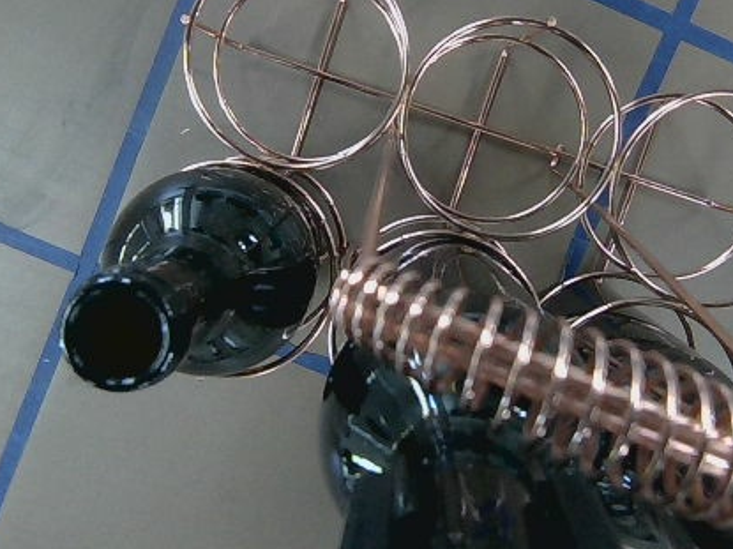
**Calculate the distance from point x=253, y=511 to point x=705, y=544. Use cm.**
Approximately 30 centimetres.

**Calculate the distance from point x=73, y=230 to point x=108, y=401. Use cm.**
Approximately 10 centimetres.

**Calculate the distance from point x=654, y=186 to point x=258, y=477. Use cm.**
Approximately 27 centimetres.

